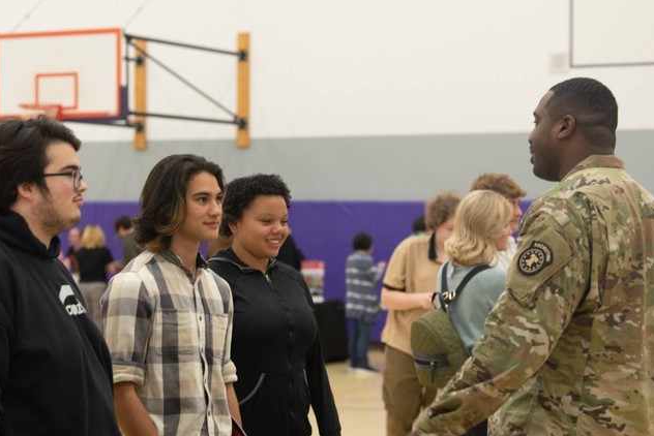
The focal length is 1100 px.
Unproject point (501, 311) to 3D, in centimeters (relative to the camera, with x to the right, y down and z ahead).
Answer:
(42, 23, 267)

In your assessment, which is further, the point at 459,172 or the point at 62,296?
the point at 459,172

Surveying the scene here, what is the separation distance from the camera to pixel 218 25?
16.2 meters

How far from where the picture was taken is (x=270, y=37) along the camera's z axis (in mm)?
15837

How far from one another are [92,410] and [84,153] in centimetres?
1521

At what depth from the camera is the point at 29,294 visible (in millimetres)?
2408

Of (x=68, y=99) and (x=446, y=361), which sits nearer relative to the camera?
(x=446, y=361)

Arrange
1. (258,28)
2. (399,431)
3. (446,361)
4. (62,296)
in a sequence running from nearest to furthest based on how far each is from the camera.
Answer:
1. (62,296)
2. (446,361)
3. (399,431)
4. (258,28)

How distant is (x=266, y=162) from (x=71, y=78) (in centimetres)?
300

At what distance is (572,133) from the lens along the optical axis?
2.89 m

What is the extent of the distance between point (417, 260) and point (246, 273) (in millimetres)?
2557

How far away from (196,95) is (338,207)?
3004 millimetres

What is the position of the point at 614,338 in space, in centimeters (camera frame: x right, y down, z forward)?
(70, 30, 270)

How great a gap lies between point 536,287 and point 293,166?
521 inches

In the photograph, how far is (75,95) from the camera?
15.0m

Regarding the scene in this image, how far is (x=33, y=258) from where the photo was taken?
2.49m

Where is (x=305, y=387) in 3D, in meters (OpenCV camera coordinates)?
(-0.07, 0.59, 3.82)

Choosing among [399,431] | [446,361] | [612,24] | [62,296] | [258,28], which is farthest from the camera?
[258,28]

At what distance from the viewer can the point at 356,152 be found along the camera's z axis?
50.5 ft

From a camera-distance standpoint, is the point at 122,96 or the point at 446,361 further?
the point at 122,96

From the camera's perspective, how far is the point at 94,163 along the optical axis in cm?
1722

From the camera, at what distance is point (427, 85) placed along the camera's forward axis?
583 inches

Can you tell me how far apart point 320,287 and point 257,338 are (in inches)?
417
